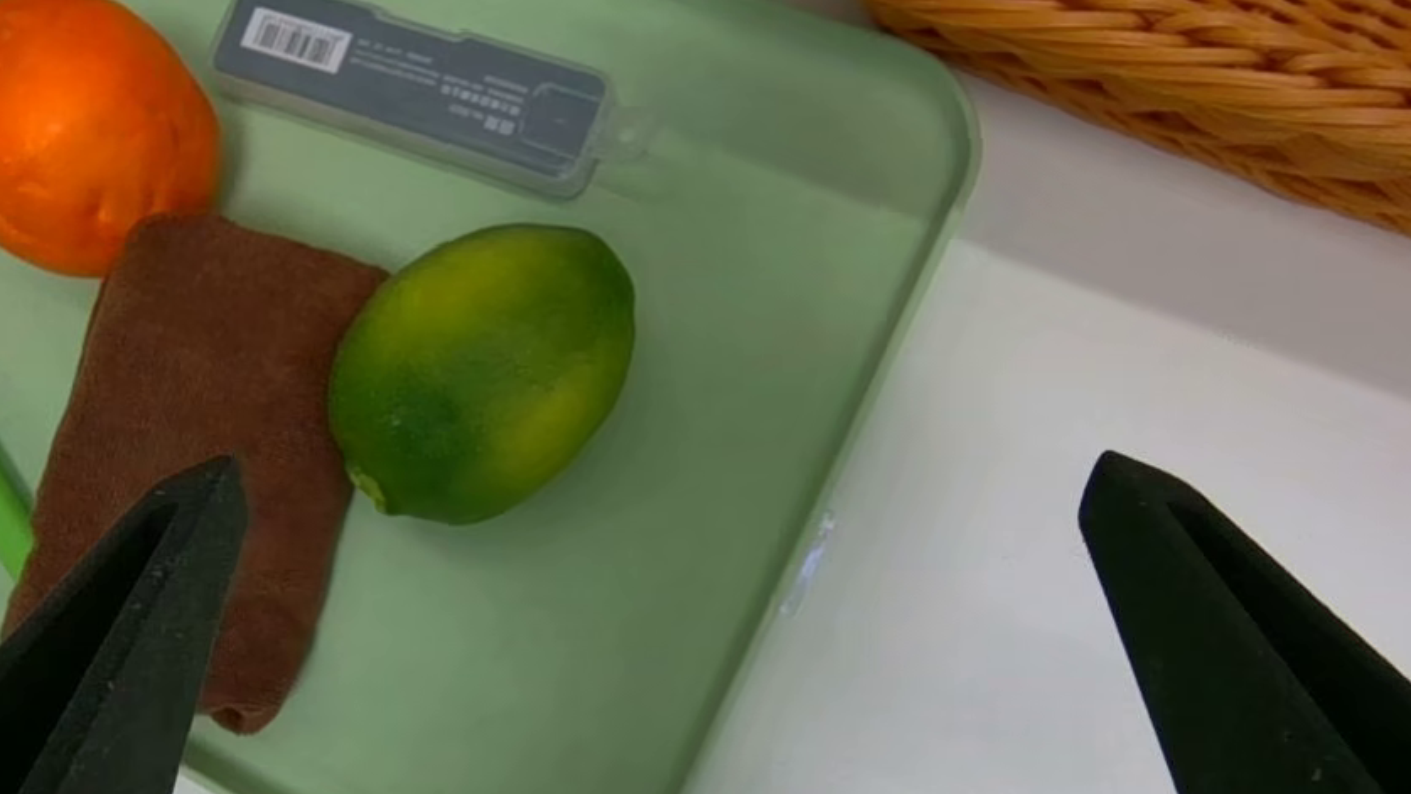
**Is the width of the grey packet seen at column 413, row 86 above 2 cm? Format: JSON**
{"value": true}

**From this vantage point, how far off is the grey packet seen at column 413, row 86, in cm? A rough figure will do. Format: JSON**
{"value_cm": 32}

